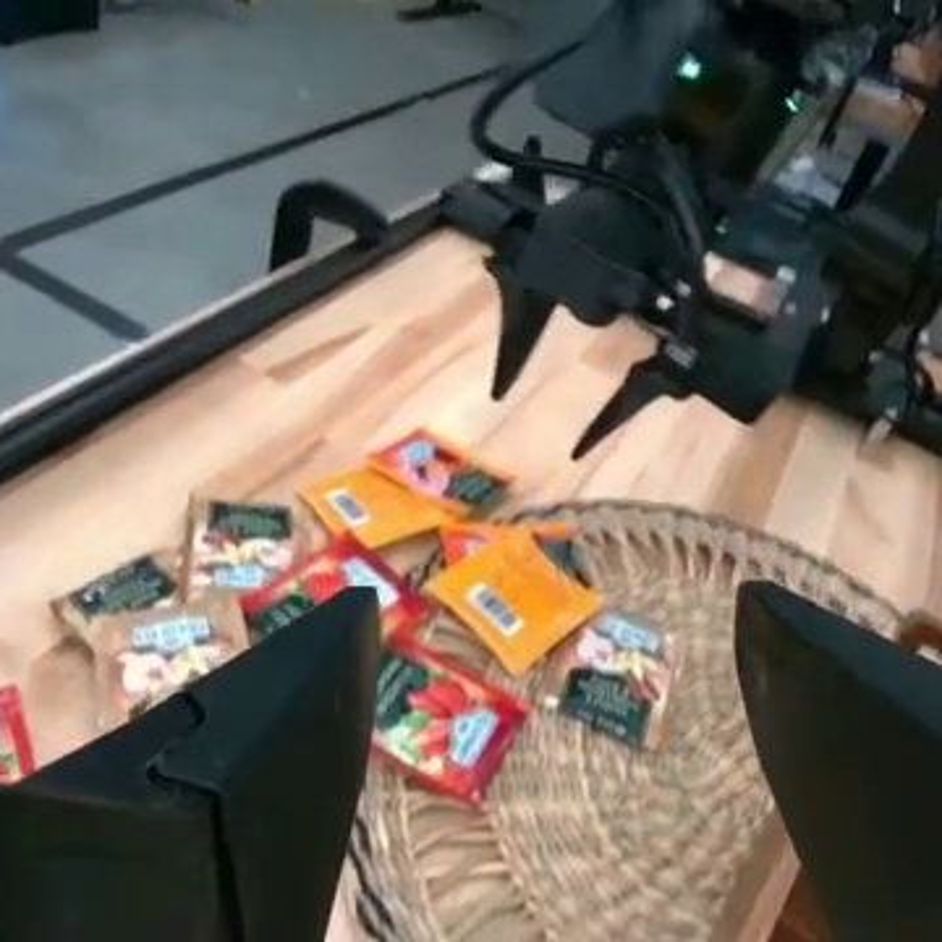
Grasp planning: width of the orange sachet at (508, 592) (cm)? about 6.5 cm
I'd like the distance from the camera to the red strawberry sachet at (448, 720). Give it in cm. about 38.2 cm
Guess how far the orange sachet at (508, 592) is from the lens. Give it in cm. about 44.1 cm
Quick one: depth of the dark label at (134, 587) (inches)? about 15.9 in
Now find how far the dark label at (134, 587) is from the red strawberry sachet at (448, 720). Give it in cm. about 16.3 cm
